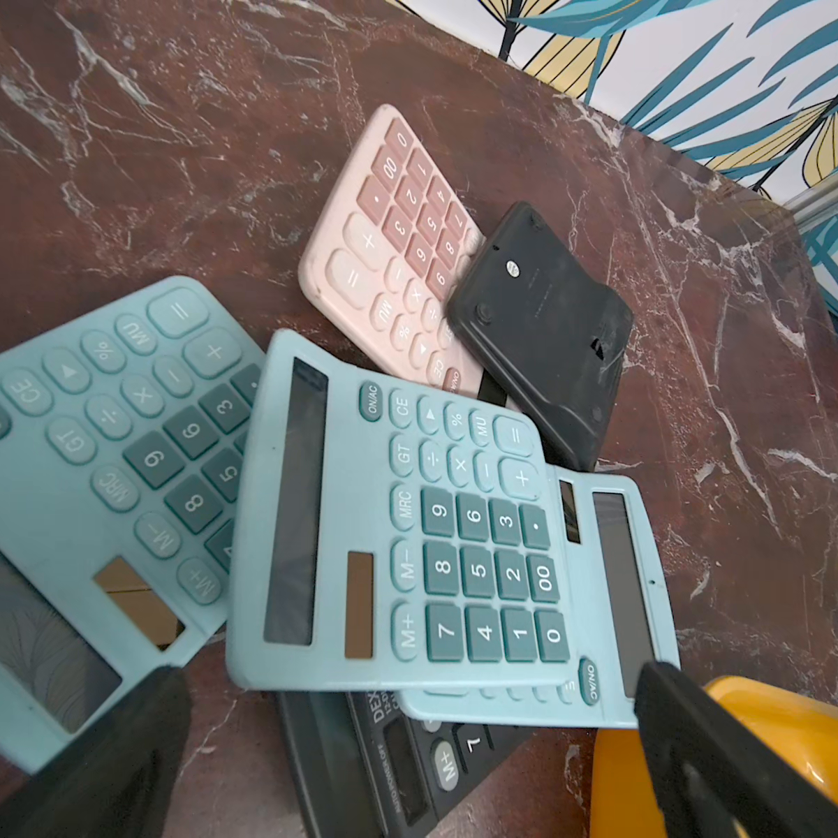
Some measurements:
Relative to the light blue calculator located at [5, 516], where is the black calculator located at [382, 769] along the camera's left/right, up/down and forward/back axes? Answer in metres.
right: 0.117 m / down: 0.098 m / forward: 0.032 m
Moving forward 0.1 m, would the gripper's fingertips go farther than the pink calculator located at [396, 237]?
no
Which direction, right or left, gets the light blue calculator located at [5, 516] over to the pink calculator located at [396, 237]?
right
